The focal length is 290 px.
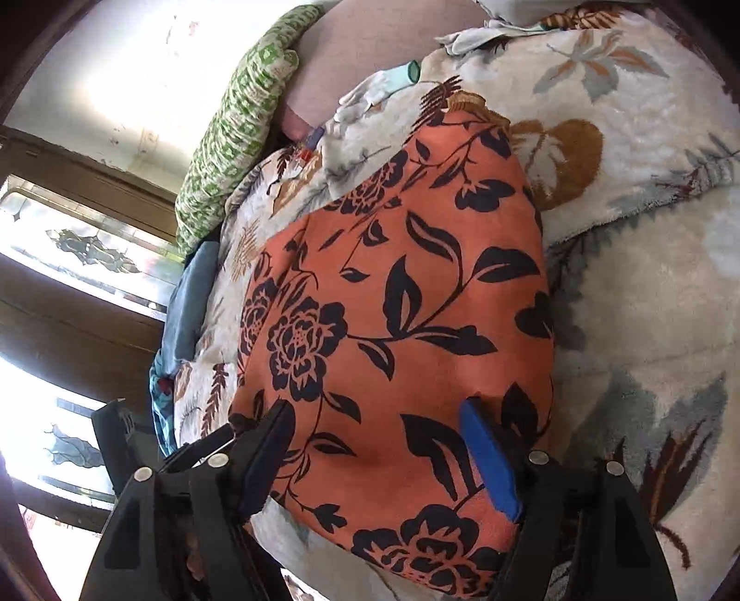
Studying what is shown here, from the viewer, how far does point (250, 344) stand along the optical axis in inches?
8.68

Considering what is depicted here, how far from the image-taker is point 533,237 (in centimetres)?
10.3

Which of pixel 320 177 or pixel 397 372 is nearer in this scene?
pixel 397 372

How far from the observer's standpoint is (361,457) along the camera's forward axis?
126mm

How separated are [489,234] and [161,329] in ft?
4.347

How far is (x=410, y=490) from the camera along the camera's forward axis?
10.7 cm

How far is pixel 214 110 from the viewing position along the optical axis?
67.8cm

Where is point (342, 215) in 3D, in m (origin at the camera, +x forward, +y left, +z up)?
(0.205, 0.025, 0.084)

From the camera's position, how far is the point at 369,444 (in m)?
0.124

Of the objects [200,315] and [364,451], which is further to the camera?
[200,315]

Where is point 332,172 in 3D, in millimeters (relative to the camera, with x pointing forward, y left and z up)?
(332, 56, 201)

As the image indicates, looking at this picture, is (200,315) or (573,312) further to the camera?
(200,315)

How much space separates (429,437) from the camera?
0.107 metres

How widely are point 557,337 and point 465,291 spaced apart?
2.24 inches

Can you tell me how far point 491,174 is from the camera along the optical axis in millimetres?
111

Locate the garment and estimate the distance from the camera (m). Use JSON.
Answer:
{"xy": [393, 323], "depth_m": 0.131}

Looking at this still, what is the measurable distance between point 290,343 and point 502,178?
0.158 metres

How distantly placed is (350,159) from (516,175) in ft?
0.936
